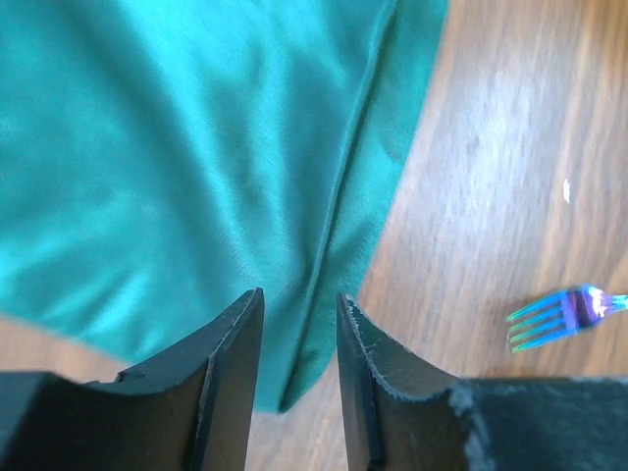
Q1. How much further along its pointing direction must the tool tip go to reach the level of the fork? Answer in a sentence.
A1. Along the tool axis, the fork sits beyond the tool tip by 0.023 m.

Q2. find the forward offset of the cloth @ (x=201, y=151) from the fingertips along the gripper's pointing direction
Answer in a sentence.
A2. Along the tool axis, the cloth sits beyond the tool tip by 0.097 m.

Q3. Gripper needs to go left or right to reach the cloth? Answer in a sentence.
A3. Aligning the TCP with the cloth requires a shift to the left.

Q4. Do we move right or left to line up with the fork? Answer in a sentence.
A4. For alignment with the fork, the direction of travel is right.

